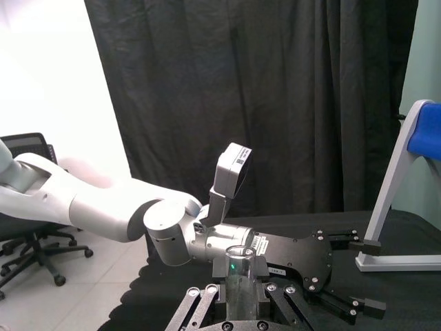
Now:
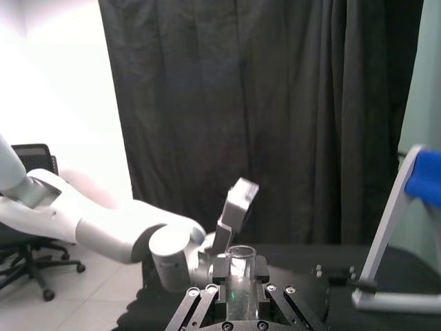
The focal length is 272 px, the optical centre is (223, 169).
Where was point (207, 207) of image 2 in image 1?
[207, 184]
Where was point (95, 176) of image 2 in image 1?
[94, 162]
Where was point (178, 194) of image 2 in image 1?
[177, 173]
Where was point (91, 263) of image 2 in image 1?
[99, 248]
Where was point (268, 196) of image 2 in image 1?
[268, 168]
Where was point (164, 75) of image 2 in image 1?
[153, 51]
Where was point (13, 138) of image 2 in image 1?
[7, 129]
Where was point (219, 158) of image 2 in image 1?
[216, 133]
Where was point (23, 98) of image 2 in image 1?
[11, 87]
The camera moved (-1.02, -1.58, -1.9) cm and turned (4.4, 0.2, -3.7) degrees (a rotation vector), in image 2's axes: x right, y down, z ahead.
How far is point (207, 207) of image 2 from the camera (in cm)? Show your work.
Same point in image 1: (207, 184)
Lens distortion: small
With the camera's turn undone = (207, 184) rotated by (-4.4, -0.2, 3.7) degrees = (204, 204)
Shift in x = 204 - 207 = -3 px, too small to triangulate
Estimated depth: about 132.5 cm
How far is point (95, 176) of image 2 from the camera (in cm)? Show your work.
Same point in image 1: (94, 162)
Lens distortion: small
With the camera's turn undone = (94, 162) rotated by (-4.4, -0.2, 3.7) degrees = (93, 175)
Shift in x = 93 - 95 = -2 px, too small to triangulate
Estimated depth: about 233.5 cm
